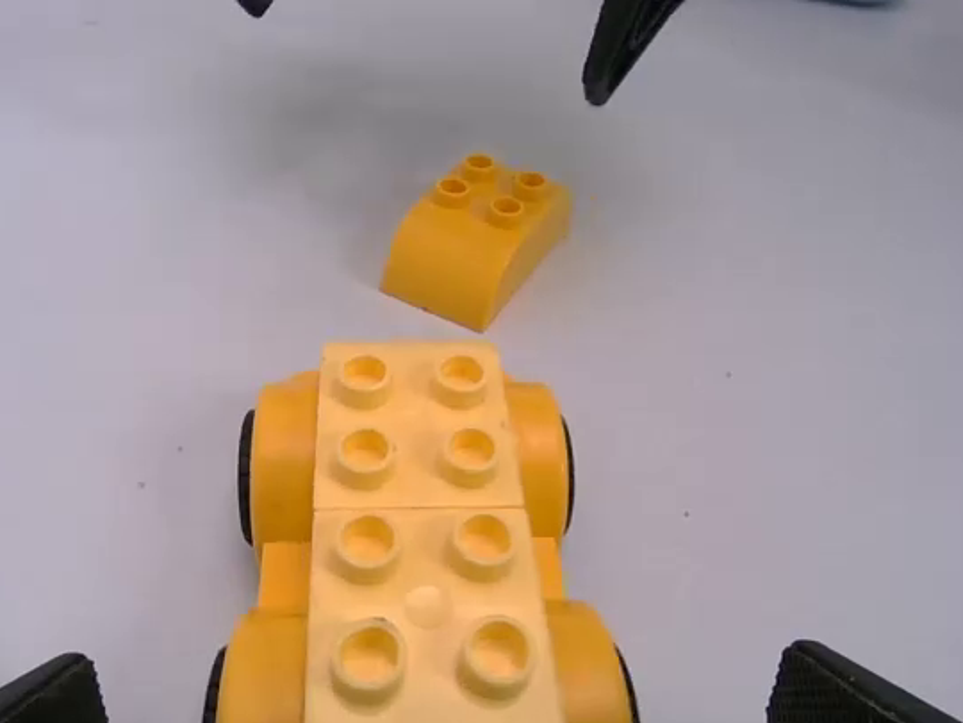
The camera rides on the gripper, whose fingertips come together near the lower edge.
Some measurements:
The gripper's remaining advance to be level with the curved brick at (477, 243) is 0.114 m.
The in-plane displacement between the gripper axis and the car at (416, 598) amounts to 0.003 m to the left and 0.012 m up.
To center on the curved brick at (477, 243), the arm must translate right.
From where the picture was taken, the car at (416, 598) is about 0.094 m away.
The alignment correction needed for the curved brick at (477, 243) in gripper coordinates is 0.011 m to the right and 0.038 m up.
